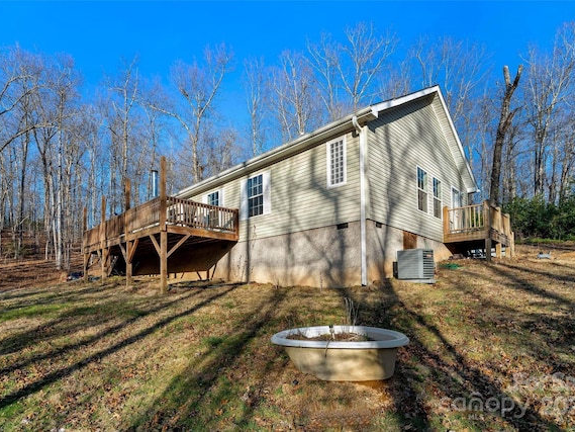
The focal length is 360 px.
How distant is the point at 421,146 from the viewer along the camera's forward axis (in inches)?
522

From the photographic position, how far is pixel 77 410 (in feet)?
15.2

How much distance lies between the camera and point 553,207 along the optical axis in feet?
63.9

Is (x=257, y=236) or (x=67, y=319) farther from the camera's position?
(x=257, y=236)

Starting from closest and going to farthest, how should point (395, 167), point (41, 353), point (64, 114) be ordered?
point (41, 353) → point (395, 167) → point (64, 114)

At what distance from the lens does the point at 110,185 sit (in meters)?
32.8

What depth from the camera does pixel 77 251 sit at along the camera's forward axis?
101 ft

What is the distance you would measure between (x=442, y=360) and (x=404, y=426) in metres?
1.77

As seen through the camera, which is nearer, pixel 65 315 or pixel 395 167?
pixel 65 315

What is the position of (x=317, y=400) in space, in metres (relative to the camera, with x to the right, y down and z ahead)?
(0.37, 2.20, 4.35)

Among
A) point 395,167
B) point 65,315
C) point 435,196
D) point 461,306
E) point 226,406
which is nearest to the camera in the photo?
point 226,406

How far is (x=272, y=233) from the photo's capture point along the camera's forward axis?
40.3 ft

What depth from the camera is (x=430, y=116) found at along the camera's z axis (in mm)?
14123

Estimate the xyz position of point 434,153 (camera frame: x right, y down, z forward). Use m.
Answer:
(5.84, -2.49, 14.35)

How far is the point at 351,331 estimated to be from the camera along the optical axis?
17.0ft

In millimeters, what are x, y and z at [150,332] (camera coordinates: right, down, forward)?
(-2737, 2319, 7307)

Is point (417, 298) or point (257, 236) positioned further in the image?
point (257, 236)

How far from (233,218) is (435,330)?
8.87 metres

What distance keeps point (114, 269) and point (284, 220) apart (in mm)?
12370

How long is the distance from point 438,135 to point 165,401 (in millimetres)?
13949

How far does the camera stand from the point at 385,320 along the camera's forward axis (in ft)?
23.4

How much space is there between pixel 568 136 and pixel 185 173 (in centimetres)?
3044

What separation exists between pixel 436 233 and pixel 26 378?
41.5ft
